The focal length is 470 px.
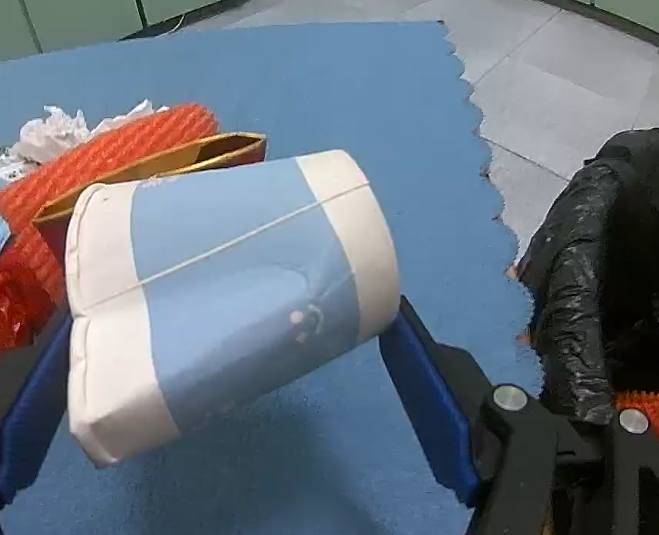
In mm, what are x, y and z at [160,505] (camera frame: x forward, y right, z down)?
(158, -59, 95)

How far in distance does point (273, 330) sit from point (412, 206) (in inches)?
6.98

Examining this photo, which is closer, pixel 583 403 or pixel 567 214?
pixel 583 403

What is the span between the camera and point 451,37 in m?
1.433

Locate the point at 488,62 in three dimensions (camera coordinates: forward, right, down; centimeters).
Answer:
(132.3, 52.4, -60.9)

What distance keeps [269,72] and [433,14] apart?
150.3 cm

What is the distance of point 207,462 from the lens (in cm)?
17.1

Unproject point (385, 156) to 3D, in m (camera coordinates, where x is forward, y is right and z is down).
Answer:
(0.282, 0.035, -0.066)

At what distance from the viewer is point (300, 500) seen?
0.532 ft

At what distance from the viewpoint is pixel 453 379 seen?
0.089m

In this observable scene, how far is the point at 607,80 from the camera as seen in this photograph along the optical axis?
1247 millimetres

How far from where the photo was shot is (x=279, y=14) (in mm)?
1623

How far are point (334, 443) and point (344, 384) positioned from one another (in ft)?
0.087

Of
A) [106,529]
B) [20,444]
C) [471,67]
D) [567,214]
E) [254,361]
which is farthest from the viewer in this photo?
[471,67]

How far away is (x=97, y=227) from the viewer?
0.100 meters

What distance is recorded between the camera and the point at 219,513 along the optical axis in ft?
0.518

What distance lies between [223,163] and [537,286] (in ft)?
0.517

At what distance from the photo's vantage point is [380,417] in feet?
0.600

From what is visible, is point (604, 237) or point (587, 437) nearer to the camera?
point (587, 437)

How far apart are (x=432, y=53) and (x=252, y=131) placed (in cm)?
17.3

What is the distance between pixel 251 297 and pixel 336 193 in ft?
0.095

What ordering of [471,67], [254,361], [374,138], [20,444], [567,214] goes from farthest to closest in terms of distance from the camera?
[471,67] > [374,138] > [567,214] > [254,361] > [20,444]

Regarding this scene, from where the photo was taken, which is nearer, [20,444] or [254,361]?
[20,444]
